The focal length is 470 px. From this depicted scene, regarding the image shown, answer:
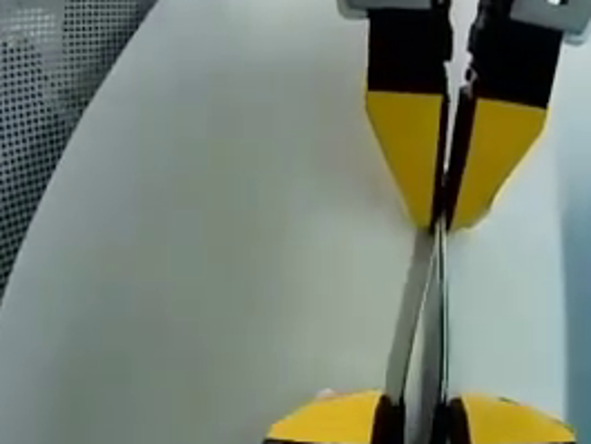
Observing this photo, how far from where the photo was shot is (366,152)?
16.8 cm

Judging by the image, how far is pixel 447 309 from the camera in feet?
0.440

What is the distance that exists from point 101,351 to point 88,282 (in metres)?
0.027

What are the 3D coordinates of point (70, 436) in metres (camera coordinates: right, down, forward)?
(-0.080, 0.070, 0.134)

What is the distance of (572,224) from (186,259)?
132mm

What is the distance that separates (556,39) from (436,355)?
3.74 inches

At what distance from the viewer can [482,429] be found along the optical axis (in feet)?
0.284

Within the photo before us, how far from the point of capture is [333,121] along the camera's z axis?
0.177m

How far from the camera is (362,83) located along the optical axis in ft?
0.607

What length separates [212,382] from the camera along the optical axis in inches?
5.37

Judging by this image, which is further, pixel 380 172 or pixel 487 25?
pixel 380 172

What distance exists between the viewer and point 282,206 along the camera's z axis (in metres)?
0.162

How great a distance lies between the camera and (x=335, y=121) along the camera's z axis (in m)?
0.177

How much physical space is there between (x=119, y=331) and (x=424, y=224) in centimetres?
10.7

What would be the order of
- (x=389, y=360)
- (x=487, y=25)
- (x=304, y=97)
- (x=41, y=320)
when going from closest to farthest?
1. (x=487, y=25)
2. (x=389, y=360)
3. (x=41, y=320)
4. (x=304, y=97)

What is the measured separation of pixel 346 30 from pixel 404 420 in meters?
0.166

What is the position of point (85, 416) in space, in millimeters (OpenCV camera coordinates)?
(-73, 63, 136)

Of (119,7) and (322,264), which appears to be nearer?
(322,264)

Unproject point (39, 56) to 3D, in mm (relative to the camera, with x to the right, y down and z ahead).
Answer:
(-140, -79, 211)

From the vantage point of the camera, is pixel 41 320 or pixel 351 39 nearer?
pixel 41 320

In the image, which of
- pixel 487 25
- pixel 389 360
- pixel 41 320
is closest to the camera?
pixel 487 25

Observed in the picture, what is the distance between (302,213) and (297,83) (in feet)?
0.203

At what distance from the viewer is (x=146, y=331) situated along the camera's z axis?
148 mm
